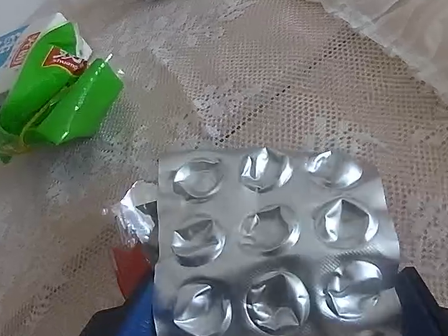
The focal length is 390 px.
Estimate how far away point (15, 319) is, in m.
0.156
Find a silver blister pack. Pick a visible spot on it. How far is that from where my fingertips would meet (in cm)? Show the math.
Where the fingertips would meet: pixel (282, 282), depth: about 12.9 cm
Silver blister pack: pixel (278, 250), depth: about 10.4 cm
Forward = object depth - fingertip depth = 10.4 - 12.9 = -2.5 cm
Right of the fingertips: about -0.1 cm
Down from the fingertips: about -1.6 cm
Distance = sqrt(forward^2 + right^2 + down^2) = sqrt((-2.5)^2 + (-0.1)^2 + (-1.6)^2) = 3.0 cm
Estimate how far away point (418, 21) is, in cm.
16.4
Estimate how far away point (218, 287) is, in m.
0.101
